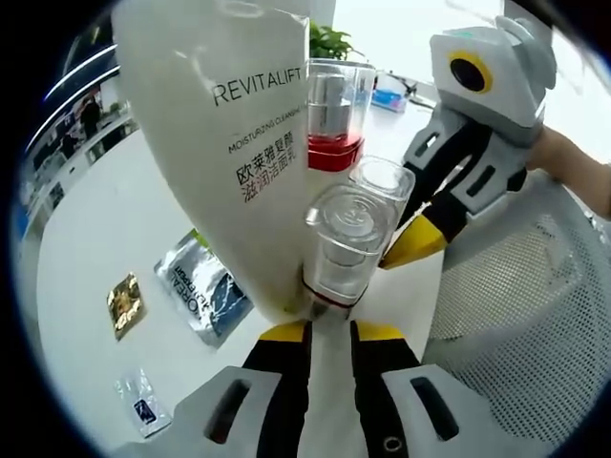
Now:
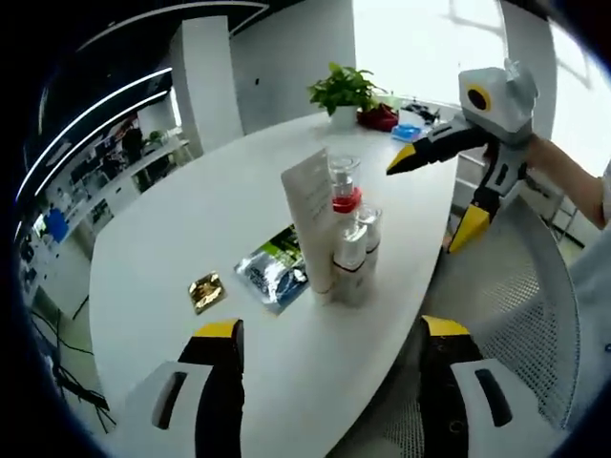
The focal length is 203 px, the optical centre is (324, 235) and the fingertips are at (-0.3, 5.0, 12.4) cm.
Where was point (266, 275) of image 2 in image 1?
[195, 280]
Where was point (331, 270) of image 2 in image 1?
[299, 291]
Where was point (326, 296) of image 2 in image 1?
[287, 318]
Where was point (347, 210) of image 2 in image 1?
[337, 166]
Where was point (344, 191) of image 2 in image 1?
[332, 123]
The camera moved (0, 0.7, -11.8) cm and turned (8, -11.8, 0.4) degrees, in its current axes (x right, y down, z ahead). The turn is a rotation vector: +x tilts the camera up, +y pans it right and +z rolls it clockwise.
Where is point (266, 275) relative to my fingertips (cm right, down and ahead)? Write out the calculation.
Match in image 1: (195, 280)
Lens distortion: too large to triangulate
Depth ≈ 29.5 cm
Right of the camera ≈ -8.8 cm
Down from the camera ≈ 6.1 cm
From the fingertips = (right, down, depth) − fingertips = (-8.8, 6.1, 29.5) − (-0.3, 5.0, 12.4) = (-8.5, 1.1, 17.1) cm
Between the fingers? no
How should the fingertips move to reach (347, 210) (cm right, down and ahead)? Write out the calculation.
Match in image 1: (337, 166)
Lens distortion: small
With the camera's turn undone = (337, 166) rotated by (-8, 11.8, -0.4) degrees = (379, 194)
Disparity in x = 379 − 347 = 32 px
Pixels from centre = 379 − 324 = 55 px
Depth = (focal length × move right − pixels from centre × move ahead) ÷ disparity = (203 × 0 − 55 × (-11.8)) ÷ 32 = (0 − (-649)) ÷ 32 = 649 ÷ 32 = 20.3 cm
Right of the camera = (x − centre x) × depth ÷ focal length = (347 − 324) × 20.3 ÷ 203 = 2.3 cm
Down from the camera = (y − centre y) × depth ÷ focal length = (210 − 235) × 20.3 ÷ 203 = -2.5 cm
From the fingertips = (right, down, depth) − fingertips = (2.3, -2.5, 20.3) − (-0.3, 5.0, 12.4) = (2.6, -7.5, 7.9) cm
Between the fingers? no
